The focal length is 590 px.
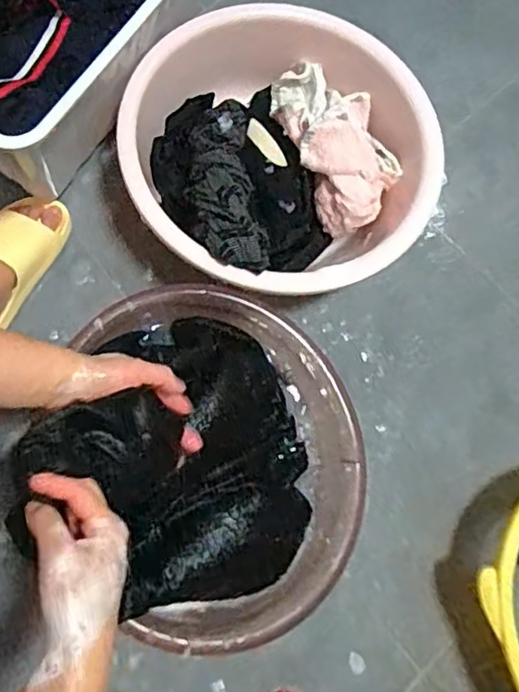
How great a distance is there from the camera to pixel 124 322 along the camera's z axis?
717 mm

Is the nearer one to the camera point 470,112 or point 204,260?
point 204,260

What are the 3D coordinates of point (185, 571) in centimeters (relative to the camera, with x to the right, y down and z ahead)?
(-8.1, 20.0, 64.8)

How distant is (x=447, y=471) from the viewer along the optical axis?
83.6 centimetres

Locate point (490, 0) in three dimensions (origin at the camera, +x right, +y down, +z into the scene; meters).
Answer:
(0.393, -0.589, 0.978)

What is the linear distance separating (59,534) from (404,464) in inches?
19.60

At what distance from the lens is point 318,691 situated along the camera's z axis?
2.530 ft

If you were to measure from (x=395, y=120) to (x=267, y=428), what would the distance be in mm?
427

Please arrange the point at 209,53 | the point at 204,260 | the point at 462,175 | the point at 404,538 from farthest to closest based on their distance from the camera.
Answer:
the point at 462,175 → the point at 404,538 → the point at 209,53 → the point at 204,260

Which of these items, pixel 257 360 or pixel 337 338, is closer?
pixel 257 360

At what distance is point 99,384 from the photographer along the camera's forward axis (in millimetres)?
508

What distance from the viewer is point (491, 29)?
96.8 centimetres

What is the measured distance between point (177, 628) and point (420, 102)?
623 mm

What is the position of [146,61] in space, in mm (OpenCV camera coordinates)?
(-136, -360, 671)

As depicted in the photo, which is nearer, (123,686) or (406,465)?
(123,686)

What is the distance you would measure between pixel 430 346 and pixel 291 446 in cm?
24.4

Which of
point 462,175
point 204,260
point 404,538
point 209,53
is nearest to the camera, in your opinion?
point 204,260

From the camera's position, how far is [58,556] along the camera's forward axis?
1.385 ft

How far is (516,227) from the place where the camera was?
90.8cm

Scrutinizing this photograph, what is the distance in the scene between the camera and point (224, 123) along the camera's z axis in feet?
2.37

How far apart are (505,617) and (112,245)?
566 millimetres

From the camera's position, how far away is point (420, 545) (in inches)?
32.14

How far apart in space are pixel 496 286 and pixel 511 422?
167 mm
